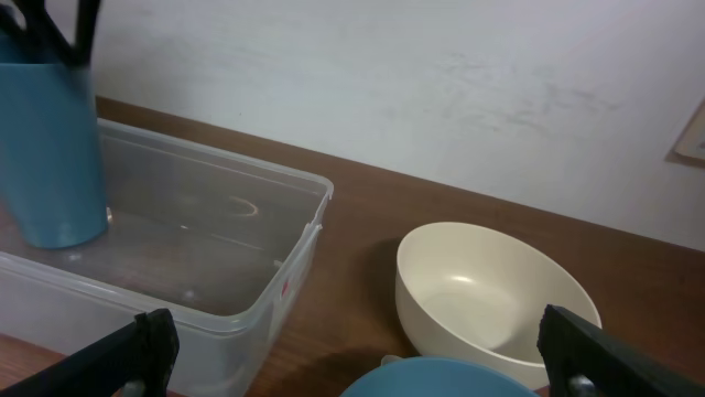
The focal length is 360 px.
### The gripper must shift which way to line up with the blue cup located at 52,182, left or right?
Pretty sure it's left.

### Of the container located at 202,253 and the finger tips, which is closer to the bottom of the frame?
The finger tips are closer to the bottom edge than the container located at 202,253.

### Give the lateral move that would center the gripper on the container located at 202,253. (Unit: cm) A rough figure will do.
Around 15 cm left.

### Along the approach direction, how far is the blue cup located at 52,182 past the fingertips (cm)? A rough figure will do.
The blue cup located at 52,182: 20 cm.

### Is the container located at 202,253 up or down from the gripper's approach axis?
You'd move down.

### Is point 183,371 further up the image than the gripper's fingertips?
No.

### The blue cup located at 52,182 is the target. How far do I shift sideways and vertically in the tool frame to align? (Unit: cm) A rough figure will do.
Shift 25 cm left and 4 cm down.

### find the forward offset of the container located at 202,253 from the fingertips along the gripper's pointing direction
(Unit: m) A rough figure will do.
About 0.23 m along the axis.

